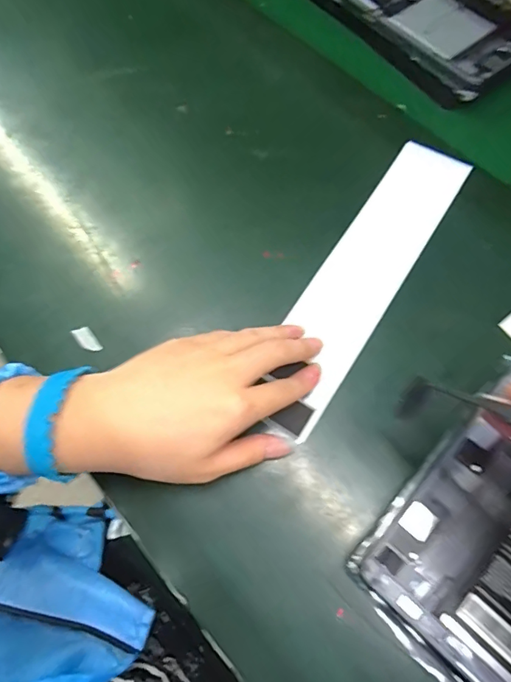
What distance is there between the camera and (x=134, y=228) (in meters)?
0.373

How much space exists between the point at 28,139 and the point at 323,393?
0.340 m

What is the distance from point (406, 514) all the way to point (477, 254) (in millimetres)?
208

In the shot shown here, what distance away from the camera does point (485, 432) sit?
0.275m

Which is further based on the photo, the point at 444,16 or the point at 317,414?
the point at 444,16

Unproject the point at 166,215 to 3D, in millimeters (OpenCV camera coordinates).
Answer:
(-73, -102, 372)

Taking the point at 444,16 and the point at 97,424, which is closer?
the point at 97,424

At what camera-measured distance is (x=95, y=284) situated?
1.164 ft

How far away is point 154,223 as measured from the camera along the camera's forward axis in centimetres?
37.3

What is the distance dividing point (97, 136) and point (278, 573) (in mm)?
380

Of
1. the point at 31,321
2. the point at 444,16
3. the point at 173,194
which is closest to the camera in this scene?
the point at 31,321

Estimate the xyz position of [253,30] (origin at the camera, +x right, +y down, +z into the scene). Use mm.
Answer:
(-2, -328, 480)

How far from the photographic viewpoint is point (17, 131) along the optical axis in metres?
0.405

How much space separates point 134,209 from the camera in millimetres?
380

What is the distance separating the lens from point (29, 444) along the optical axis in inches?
9.60

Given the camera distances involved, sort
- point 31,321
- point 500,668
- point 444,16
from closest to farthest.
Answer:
point 500,668 → point 31,321 → point 444,16

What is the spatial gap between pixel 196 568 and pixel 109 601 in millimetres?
127

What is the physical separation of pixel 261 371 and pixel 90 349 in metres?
0.133

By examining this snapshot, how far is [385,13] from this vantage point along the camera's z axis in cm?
44.2

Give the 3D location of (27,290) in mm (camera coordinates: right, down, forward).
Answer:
(-178, -39, 354)

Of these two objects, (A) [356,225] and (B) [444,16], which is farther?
(B) [444,16]

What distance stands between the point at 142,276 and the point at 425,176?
0.815 feet

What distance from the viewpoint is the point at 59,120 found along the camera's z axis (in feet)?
1.354
